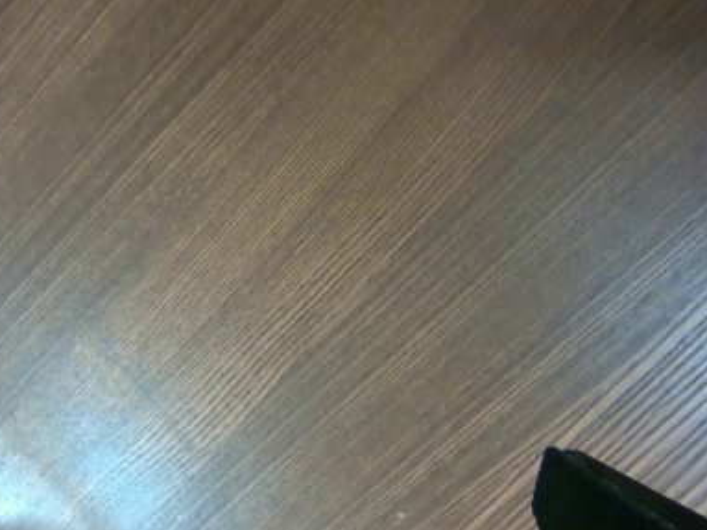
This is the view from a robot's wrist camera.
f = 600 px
- Give the 3D distance separating pixel (205, 253) and pixel (307, 342). No need to be exact.
- around 72 millimeters
- Length of the straight line joining pixel (72, 126) and pixel (488, 0)? No need to be exact.
- around 229 millimeters
- Q: distance between pixel (21, 492) and pixel (333, 499)? No need to be exact.
- around 181 millimeters
- How far into the scene is pixel (307, 342), counting from the camera? No need to be exact.
- around 318 millimeters
- Looking at this photo, what's the depth of pixel (333, 499)? No need to be exact.
- around 322 millimeters
